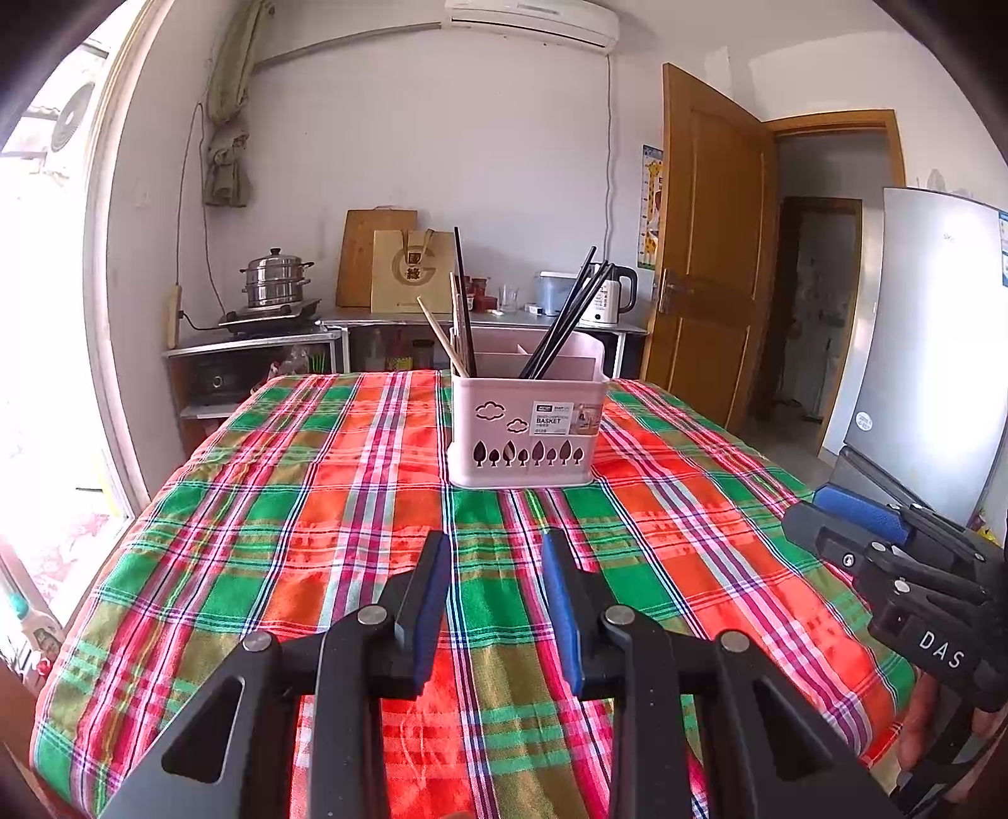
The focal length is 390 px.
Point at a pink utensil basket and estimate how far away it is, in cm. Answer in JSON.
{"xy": [520, 433], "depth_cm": 36.0}
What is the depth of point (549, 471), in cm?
38.3
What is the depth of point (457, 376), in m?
0.334
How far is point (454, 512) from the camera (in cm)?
33.3
